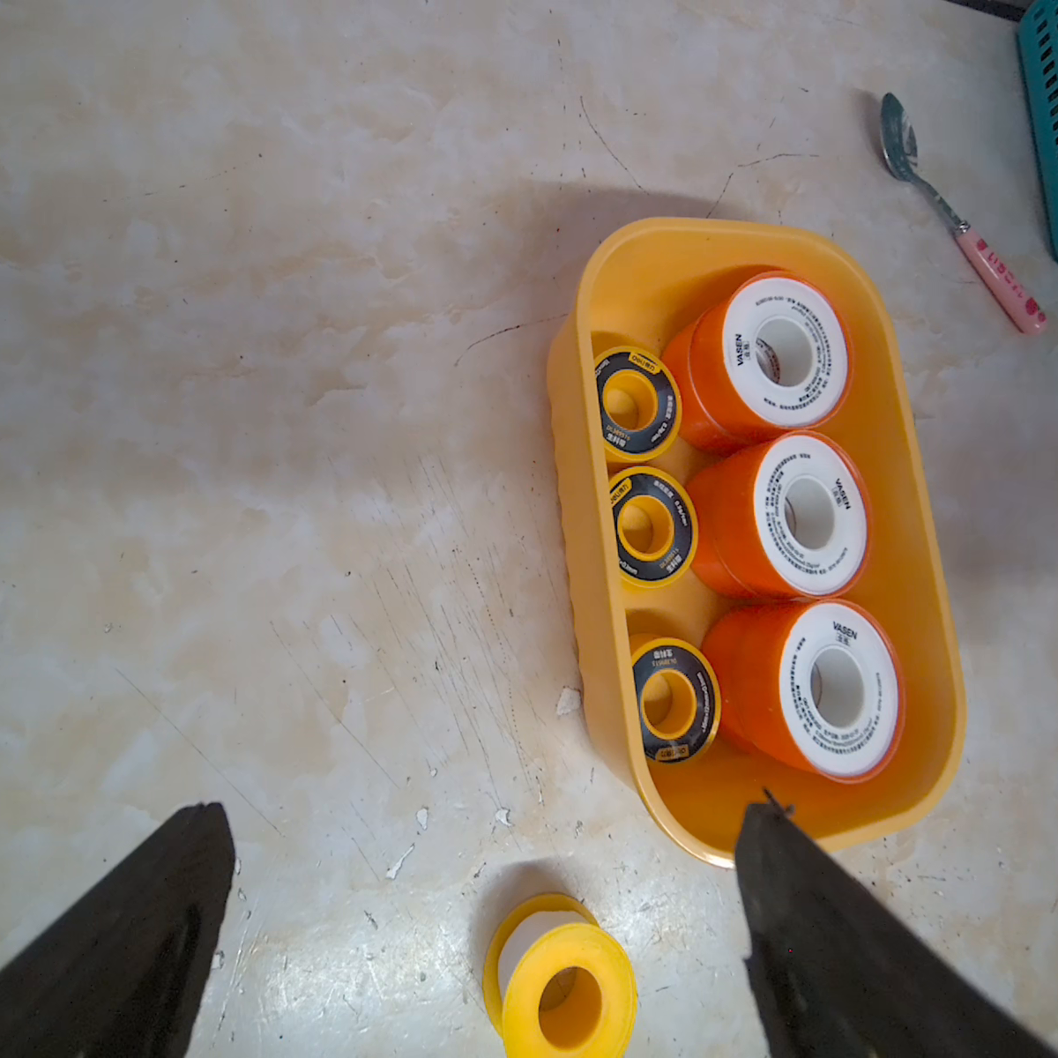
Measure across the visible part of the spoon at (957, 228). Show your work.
Physical size: about 16.3 cm
Edge pixels: (880, 116), (1028, 332)
Size in pixels = sqrt((1028 - 880)^2 + (332 - 116)^2) = 262 px
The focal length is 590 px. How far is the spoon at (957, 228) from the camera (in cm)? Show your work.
Distance = focal length * physical size / size in pixels = 590 * 16.3 / 262 = 36.7 cm
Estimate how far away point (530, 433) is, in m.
0.289
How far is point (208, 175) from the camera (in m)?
0.267
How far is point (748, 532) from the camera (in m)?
0.254
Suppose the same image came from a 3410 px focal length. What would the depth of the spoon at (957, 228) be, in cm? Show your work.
Distance = focal length * physical size / size in pixels = 3410 * 16.3 / 262 = 212.1 cm
